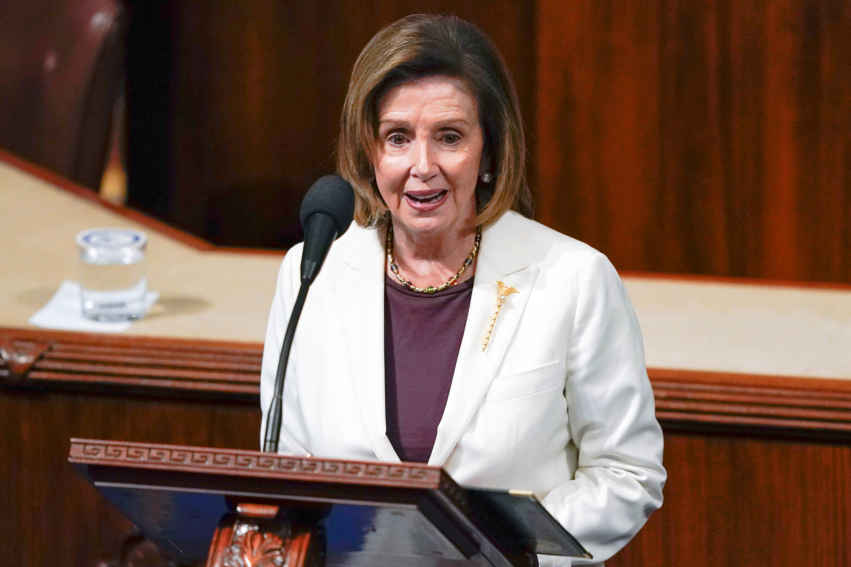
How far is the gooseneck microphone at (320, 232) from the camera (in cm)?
1104.6
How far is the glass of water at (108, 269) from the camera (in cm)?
1192.6
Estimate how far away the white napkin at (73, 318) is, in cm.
1195.1
